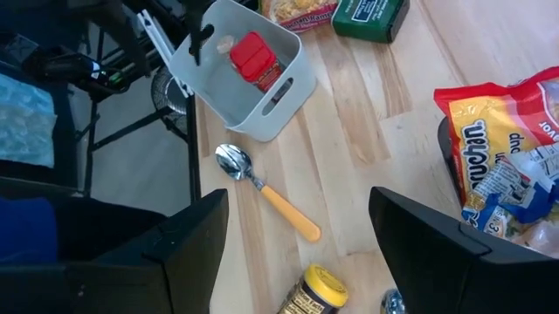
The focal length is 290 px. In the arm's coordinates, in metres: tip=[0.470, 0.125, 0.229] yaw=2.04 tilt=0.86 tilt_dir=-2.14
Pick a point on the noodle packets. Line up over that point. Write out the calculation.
Noodle packets: at (489, 166)
Where the gripper would land: (400, 239)
Error right in the picture: about 0.082 m
Error up in the picture: about 0.047 m
Picture right, in the arm's axes = (cos(yaw), sin(yaw)) = (cos(2.04), sin(2.04)) = (-0.452, 0.892)
Picture up, in the arm's axes = (-sin(yaw), cos(yaw)) = (-0.892, -0.452)
Move = error right * picture right + error up * picture up = 0.082 * (-0.452, 0.892) + 0.047 * (-0.892, -0.452) = (-0.079, 0.052) m
Target = tip + move = (0.470, 0.125) + (-0.079, 0.052) = (0.391, 0.177) m
Distance to move = sqrt((-0.079)^2 + 0.052^2) = 0.095 m
Lined up before the move (within 0.02 m)? 0.095 >= 0.02, so no
